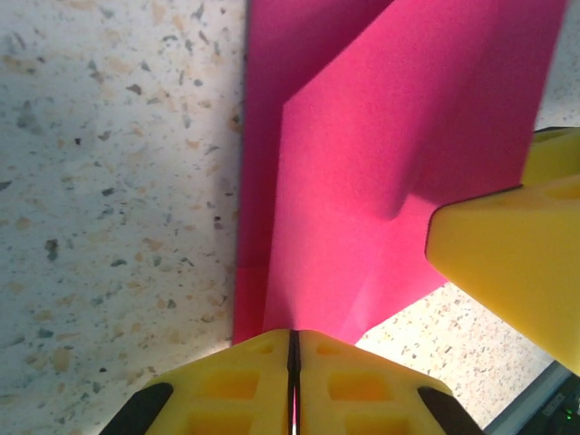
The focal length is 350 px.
- point column 319, row 76 observed depth (inches): 3.1
- point column 175, row 361 depth estimate (inches): 3.6
- farther from camera (point column 69, row 44 vs point column 423, row 106): point column 423, row 106
- point column 98, row 202 range from camera (inches): 2.8
- range point column 62, row 360 to point column 423, row 106 (inches): 4.3
- point column 62, row 360 z-depth (inches): 2.9
- estimated depth of point column 348, row 91 (inches): 3.3
- point column 98, row 202–point column 348, row 91 distance (inches): 2.4
